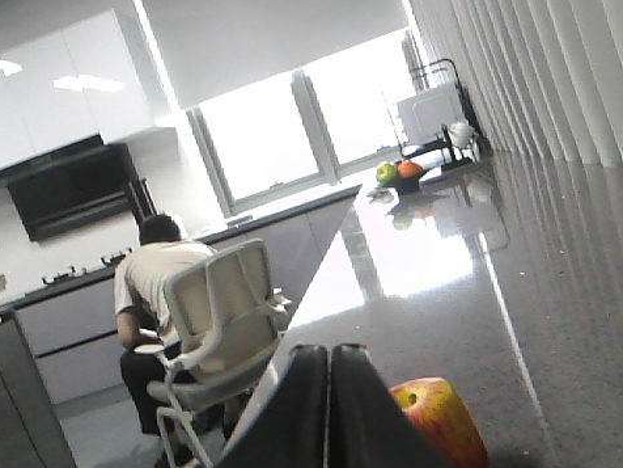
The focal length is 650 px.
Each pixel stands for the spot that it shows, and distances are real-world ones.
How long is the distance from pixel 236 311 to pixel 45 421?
2.494 ft

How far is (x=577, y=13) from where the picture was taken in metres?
1.22

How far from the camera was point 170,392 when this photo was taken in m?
2.35

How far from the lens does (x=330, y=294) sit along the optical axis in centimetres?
109.6

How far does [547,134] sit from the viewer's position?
1.83 m

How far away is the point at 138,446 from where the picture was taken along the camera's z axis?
3.38 m

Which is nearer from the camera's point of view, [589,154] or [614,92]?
[614,92]

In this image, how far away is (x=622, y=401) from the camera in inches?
16.89

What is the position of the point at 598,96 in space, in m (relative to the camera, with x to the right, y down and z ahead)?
(0.588, -0.282, 1.313)

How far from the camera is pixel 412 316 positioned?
797 mm

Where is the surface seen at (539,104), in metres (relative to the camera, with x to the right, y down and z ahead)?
(0.637, -0.362, 1.790)

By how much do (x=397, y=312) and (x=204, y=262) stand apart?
1374 mm

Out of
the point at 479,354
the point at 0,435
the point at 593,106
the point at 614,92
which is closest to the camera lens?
the point at 479,354

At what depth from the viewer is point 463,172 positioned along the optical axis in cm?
236.4

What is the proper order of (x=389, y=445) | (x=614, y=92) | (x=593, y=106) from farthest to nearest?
(x=593, y=106) > (x=614, y=92) > (x=389, y=445)

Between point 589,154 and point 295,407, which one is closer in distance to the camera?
point 295,407

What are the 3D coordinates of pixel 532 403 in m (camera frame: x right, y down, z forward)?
(0.161, 0.123, 0.470)

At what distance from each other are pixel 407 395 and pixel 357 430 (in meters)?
0.32

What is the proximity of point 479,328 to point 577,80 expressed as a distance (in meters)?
0.91

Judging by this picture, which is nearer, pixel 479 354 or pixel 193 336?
pixel 479 354

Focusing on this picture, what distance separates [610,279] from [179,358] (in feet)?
5.79

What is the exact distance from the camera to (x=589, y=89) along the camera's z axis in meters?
1.35

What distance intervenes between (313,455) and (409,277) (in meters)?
0.94
